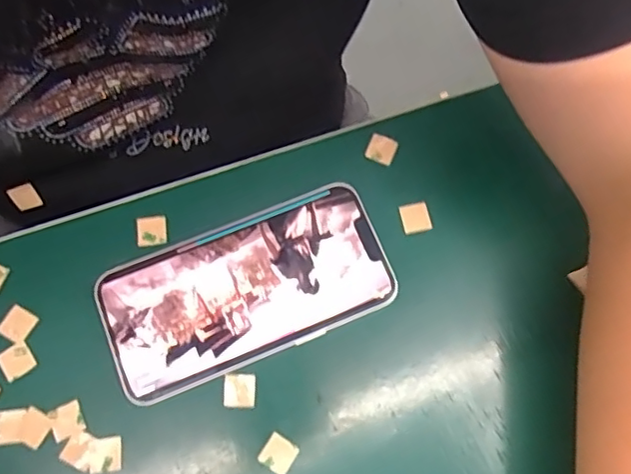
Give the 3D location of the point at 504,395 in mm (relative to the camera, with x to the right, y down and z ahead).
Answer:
(96, 80, 294)

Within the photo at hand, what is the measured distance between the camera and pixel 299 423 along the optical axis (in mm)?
290

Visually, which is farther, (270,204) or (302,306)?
(270,204)

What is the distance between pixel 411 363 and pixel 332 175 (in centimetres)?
11.2

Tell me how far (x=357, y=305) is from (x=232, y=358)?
0.226ft

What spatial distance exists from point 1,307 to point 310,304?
16.1cm

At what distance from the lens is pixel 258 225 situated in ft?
1.02

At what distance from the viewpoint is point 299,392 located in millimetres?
294

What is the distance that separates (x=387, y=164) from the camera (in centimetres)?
33.1

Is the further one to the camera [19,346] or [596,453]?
[19,346]

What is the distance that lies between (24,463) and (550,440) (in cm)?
25.7

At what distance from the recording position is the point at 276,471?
283mm

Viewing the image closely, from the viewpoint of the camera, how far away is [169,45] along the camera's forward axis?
27.7 cm

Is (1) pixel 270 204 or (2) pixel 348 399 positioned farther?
(1) pixel 270 204

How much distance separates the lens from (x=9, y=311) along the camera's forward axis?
0.30 metres

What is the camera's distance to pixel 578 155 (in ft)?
0.80

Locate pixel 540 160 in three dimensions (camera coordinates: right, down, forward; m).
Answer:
(0.125, -0.042, 0.320)

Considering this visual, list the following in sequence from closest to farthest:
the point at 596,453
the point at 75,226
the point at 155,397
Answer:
the point at 596,453
the point at 155,397
the point at 75,226

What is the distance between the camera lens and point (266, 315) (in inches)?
11.69

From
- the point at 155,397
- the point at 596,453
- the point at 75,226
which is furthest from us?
the point at 75,226

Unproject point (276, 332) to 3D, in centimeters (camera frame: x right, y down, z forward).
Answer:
(-2.0, 4.8, 29.6)

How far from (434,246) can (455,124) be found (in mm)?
70

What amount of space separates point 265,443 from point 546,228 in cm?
18.7
